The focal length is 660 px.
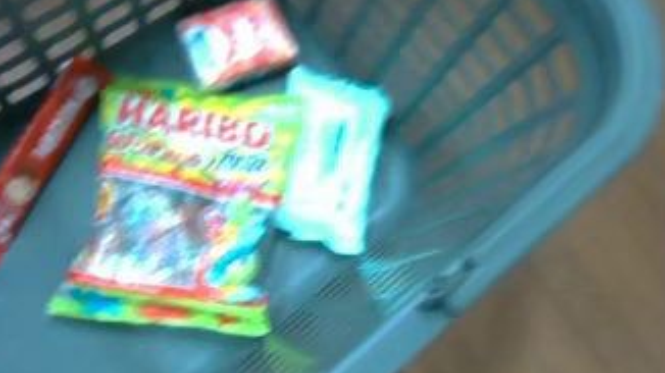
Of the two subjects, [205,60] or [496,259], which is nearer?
[496,259]

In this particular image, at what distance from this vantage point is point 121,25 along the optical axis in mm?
483

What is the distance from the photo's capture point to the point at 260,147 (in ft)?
1.57

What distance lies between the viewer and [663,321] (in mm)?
567

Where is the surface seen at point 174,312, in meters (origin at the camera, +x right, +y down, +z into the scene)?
(-0.103, 0.083, 0.447)

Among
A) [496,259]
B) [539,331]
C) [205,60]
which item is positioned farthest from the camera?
[539,331]

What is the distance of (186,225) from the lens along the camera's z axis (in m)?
0.46

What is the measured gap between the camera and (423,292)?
0.25 m

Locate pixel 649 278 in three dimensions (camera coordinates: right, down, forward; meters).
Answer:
(0.290, 0.084, 0.576)

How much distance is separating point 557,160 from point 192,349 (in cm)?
29.3

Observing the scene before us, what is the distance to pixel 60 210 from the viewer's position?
0.48m

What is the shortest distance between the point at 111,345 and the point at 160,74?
199 millimetres

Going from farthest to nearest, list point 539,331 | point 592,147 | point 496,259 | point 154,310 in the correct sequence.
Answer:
point 539,331 > point 154,310 > point 592,147 > point 496,259

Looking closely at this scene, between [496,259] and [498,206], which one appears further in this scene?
[498,206]

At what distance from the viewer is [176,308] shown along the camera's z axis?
449mm

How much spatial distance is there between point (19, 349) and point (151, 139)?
0.530ft

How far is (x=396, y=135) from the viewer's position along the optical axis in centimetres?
51.8

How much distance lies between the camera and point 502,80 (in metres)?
0.39

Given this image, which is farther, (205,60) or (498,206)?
(205,60)

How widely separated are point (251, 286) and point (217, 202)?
6.2 cm

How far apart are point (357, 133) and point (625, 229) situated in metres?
0.28

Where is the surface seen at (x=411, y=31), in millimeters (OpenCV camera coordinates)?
(53, -102, 437)

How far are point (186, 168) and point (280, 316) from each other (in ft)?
0.40
